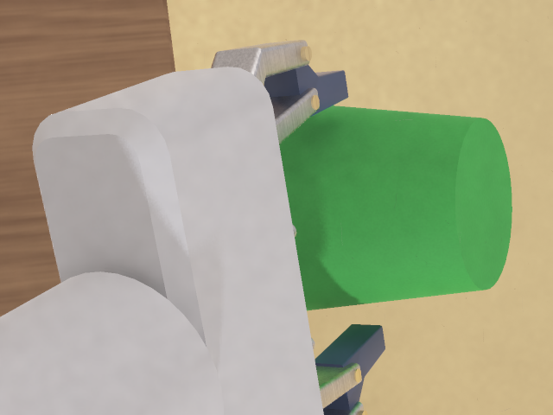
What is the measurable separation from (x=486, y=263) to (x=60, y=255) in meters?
0.15

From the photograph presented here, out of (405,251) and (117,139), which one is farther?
(405,251)

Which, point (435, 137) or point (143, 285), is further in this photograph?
point (435, 137)

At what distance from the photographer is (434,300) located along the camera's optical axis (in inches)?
47.10

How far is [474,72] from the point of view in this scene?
1.26m

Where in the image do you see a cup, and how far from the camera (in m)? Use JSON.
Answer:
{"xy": [397, 205], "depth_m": 0.339}

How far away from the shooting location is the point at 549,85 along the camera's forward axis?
1270 millimetres

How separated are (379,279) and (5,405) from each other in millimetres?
173

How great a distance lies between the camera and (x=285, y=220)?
0.952ft

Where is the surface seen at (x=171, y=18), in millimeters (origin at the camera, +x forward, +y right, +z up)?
(1222, -119, 213)

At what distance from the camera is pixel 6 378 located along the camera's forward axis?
208 mm

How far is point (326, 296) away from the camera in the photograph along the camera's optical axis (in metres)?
0.37

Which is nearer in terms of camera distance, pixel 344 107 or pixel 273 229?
pixel 273 229

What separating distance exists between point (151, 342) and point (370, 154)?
0.441 feet

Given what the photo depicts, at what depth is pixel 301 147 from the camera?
1.173 feet

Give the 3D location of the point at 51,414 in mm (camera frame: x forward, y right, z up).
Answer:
(207, -43, -40)

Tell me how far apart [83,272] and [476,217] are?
0.14 metres

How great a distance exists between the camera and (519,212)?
1232 millimetres
